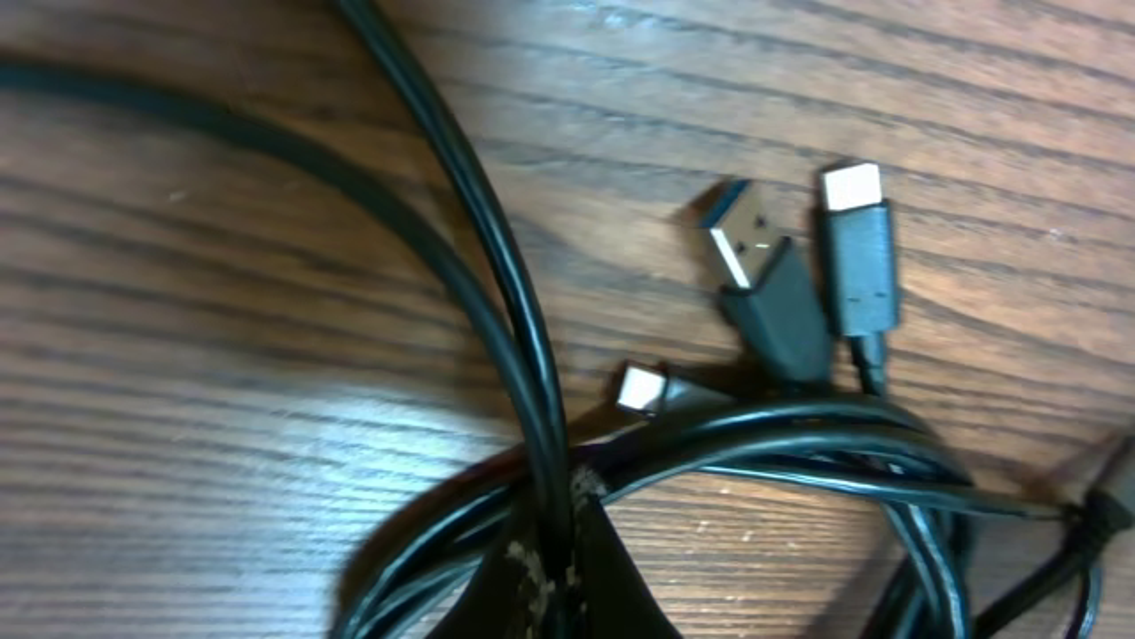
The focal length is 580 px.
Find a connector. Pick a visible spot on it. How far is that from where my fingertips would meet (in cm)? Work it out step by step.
Where the fingertips would meet: at (563, 525), depth ≈ 9.5 cm
Connector: at (770, 300), depth ≈ 9.8 cm
Forward = object depth - fingertip depth = 9.8 - 9.5 = 0.3 cm
Right of the fingertips ≈ 3.5 cm
Down from the fingertips ≈ -3.7 cm
Straight-line distance = sqrt(forward^2 + right^2 + down^2) = sqrt(0.3^2 + 3.5^2 + (-3.7)^2) = 5.1 cm
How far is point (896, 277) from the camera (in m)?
0.10
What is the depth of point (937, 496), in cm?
11.7
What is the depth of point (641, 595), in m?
0.06
